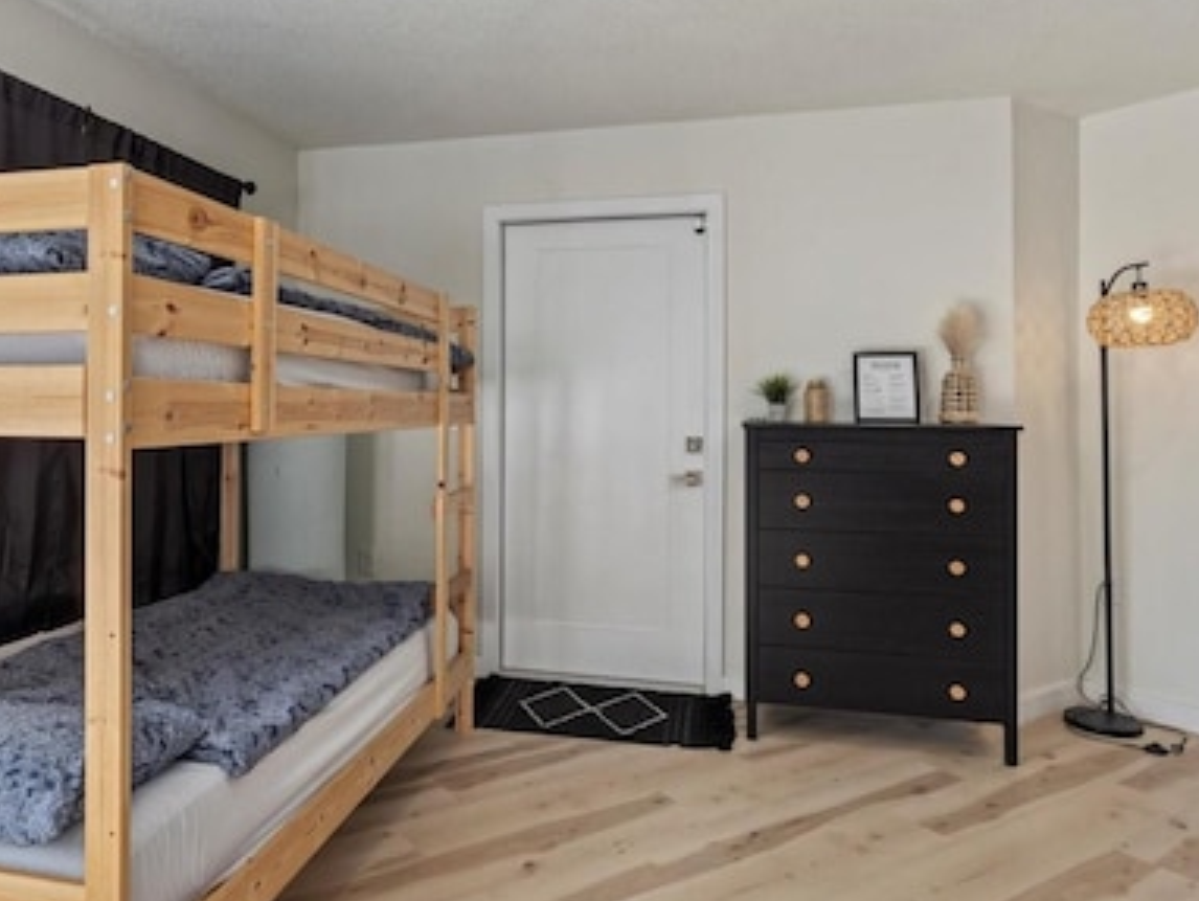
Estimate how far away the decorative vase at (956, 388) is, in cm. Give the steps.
Edges: (960, 358), (958, 425)
Real size ≈ 24.0 cm
Size in the image = √((960 - 958)² + (425 - 358)²) = 67 px
Focal length ≈ 870 px
Distance from the camera = focal length · real size / size in the image = 870 · 24.0 / 67 = 311.6 cm
